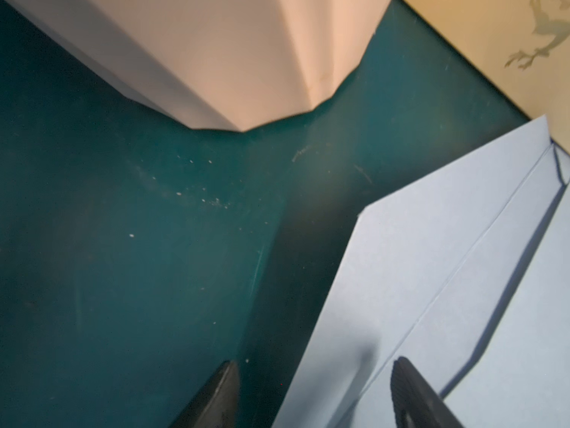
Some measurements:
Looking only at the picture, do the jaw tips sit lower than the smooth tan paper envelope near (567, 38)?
Yes.

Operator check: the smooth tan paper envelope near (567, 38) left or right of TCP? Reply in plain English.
Right, as far as I can tell.

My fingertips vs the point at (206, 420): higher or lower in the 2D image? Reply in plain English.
The fingertips are higher in the 2D image.

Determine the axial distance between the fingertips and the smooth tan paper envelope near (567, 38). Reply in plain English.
Around 0.085 m forward.

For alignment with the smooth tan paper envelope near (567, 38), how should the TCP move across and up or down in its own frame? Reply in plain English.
Move 0.123 m right and 0.105 m up.

